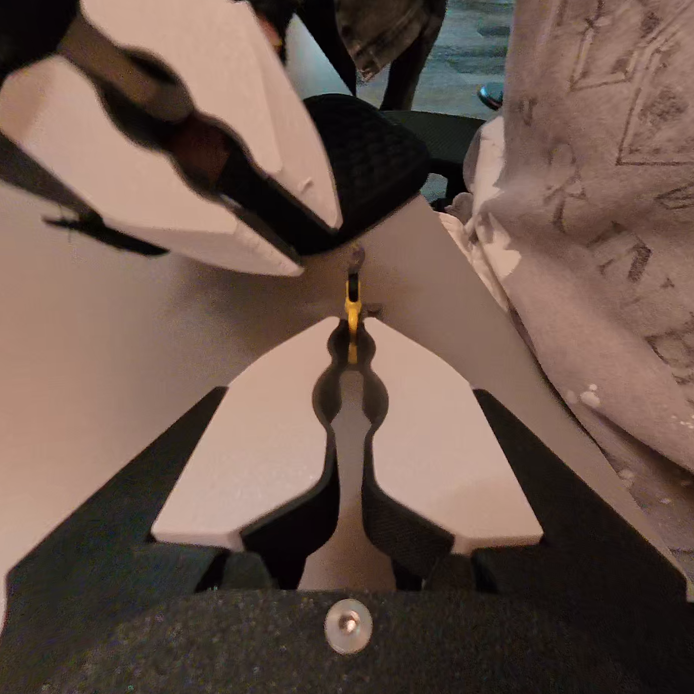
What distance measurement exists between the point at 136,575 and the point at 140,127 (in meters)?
0.11

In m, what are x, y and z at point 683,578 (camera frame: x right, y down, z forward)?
(0.155, 0.107, 0.177)

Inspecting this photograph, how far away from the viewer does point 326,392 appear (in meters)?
0.10

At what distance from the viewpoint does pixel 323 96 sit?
341 millimetres

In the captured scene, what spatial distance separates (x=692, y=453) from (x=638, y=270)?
0.293 ft

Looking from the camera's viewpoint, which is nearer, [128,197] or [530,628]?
[530,628]

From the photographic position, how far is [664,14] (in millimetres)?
162

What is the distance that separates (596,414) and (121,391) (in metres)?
0.25

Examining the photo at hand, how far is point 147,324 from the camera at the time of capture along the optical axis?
223mm

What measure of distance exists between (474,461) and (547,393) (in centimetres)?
19.3

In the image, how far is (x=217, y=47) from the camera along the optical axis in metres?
0.10

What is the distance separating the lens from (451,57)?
7.173 ft

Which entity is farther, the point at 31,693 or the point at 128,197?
the point at 128,197

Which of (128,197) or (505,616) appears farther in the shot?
(128,197)

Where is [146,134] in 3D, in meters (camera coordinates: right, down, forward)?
(-0.056, -0.059, 0.114)

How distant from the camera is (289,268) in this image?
0.11m

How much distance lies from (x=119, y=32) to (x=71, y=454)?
16.5cm

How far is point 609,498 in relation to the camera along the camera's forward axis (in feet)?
0.69

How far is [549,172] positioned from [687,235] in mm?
82

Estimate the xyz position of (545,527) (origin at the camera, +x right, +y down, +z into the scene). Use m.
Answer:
(0.033, 0.030, 0.064)

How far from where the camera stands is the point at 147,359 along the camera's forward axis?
0.21 metres
